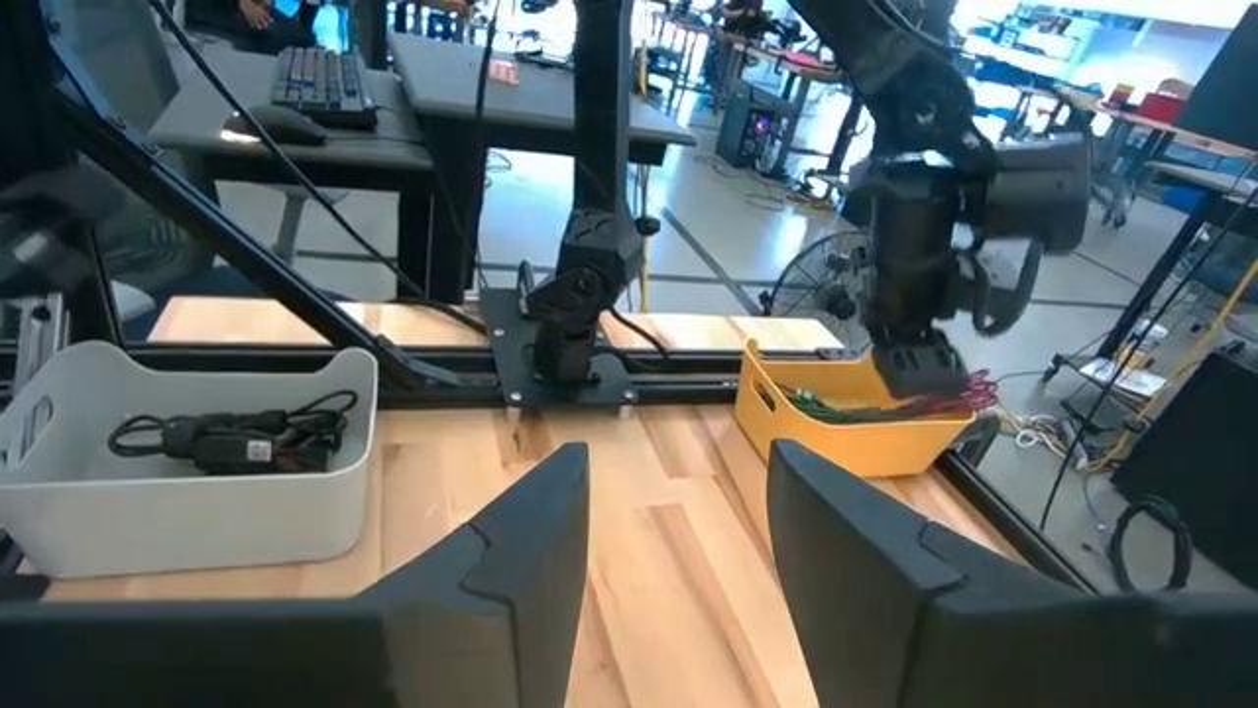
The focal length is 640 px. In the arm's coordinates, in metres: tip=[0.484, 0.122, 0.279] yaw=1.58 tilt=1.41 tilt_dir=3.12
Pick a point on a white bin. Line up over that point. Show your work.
White bin: at (107, 514)
Going straight down, the gripper lands: below the image
Offset right in the image ≈ -0.250 m
Offset up in the image ≈ 0.165 m
Image right, in the arm's axes = (cos(yaw), sin(yaw)) = (cos(1.58), sin(1.58)) = (-0.009, 1.000)
Image up, in the arm's axes = (-sin(yaw), cos(yaw)) = (-1.000, -0.009)
Move = offset right × image right + offset up × image up = -0.250 × (-0.009, 1.000) + 0.165 × (-1.000, -0.009) = (-0.163, -0.251) m
Goal = tip + move = (0.484, 0.122) + (-0.163, -0.251) = (0.321, -0.129) m
Length of the move = √((-0.163)² + (-0.251)²) = 0.299 m
Lined up before the move (within 0.02 m)? 0.299 ≥ 0.02, so no
